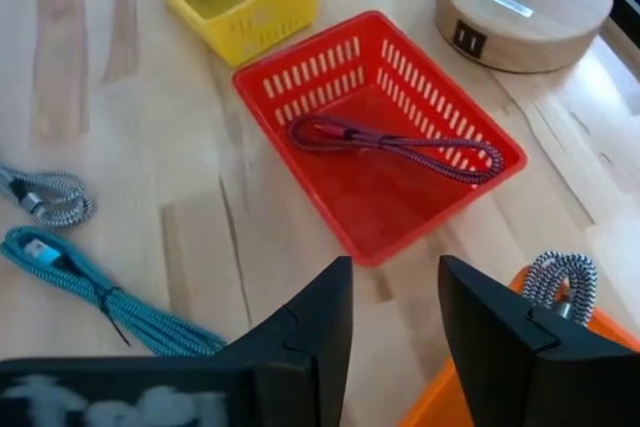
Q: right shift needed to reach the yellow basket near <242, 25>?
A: no
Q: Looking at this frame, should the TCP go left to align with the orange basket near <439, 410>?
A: no
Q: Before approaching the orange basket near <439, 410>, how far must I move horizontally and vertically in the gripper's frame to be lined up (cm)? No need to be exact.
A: Move the gripper 3cm right and 11cm down.
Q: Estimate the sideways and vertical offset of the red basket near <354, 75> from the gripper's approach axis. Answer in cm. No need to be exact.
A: Go 2cm left and 5cm up.
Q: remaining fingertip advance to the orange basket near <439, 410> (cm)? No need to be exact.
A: Around 6cm to go.
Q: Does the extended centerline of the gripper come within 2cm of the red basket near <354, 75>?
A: no
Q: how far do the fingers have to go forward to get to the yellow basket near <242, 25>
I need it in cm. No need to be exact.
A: It's 22cm.
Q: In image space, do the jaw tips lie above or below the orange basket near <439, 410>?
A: In the shot, the jaw tips are above the orange basket near <439, 410>.
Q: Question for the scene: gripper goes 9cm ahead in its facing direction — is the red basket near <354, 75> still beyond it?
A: yes
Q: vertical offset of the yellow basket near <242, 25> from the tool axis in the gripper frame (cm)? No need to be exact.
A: It's 8cm up in the gripper's frame.
